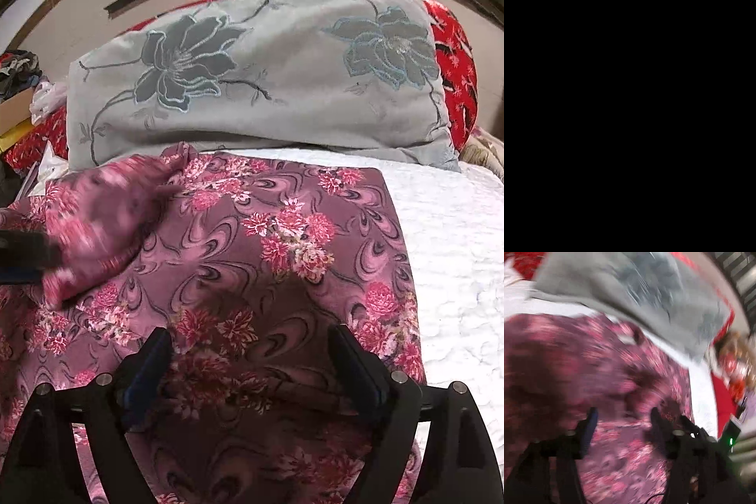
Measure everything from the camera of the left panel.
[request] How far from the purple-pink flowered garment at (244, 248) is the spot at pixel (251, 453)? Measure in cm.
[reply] 12.4
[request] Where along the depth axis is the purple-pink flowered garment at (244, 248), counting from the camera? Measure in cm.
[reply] 16.1
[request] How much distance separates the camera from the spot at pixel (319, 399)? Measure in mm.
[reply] 91
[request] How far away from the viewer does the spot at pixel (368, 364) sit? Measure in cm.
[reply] 7.5
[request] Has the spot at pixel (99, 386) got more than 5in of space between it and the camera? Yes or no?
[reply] No
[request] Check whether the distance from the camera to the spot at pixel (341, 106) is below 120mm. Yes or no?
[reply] No
